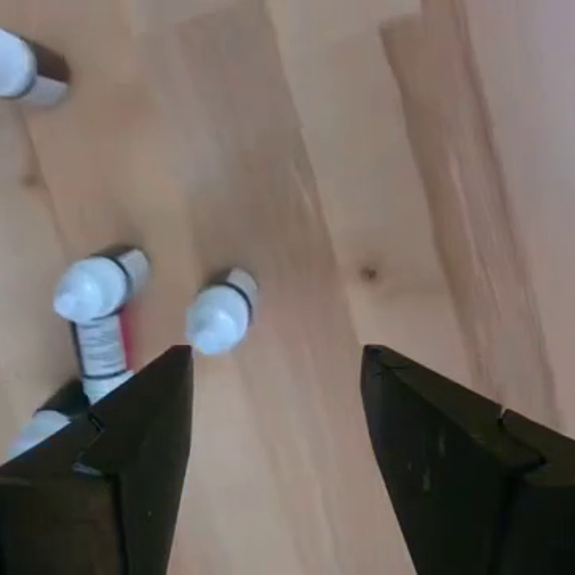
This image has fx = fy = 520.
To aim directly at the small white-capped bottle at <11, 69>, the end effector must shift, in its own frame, up.
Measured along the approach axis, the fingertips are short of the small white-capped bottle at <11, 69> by 5.5 centimetres.
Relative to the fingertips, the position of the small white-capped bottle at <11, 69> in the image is higher.
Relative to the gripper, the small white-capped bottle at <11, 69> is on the left.
